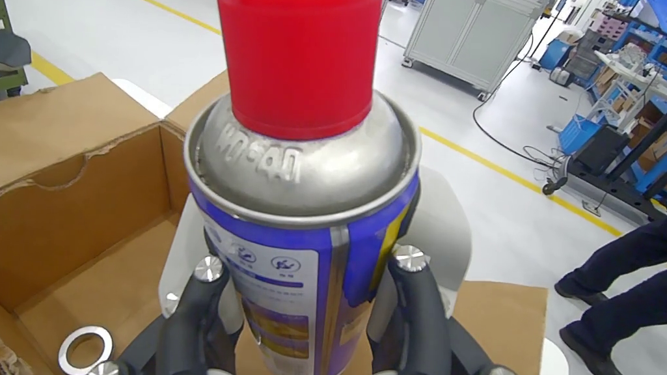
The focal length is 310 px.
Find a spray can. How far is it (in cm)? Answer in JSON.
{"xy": [302, 164], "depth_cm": 7.1}
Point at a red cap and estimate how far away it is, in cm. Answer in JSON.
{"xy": [300, 21], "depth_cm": 5.6}
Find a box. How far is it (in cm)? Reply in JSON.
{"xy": [48, 202], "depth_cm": 29.1}
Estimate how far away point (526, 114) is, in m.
2.93
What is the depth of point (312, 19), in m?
0.06
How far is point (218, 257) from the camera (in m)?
0.09
